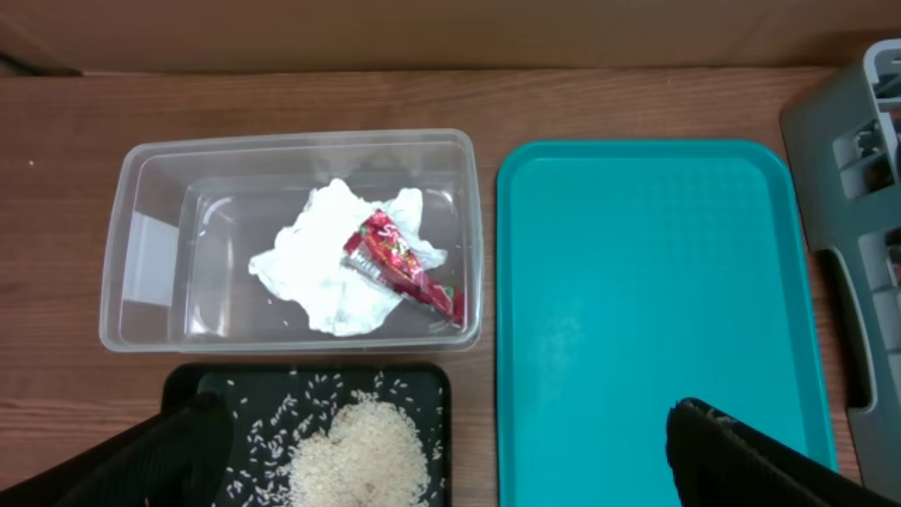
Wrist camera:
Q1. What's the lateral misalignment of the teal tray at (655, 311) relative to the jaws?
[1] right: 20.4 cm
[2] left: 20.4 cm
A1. [1] right: 20.4 cm

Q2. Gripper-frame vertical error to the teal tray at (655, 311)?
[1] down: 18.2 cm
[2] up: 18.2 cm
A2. [1] down: 18.2 cm

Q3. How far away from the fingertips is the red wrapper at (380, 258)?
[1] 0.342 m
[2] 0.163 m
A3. [1] 0.342 m

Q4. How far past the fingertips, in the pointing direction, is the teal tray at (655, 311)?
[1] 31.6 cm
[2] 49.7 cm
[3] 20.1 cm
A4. [1] 31.6 cm

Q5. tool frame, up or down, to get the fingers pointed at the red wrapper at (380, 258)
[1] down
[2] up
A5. [1] down

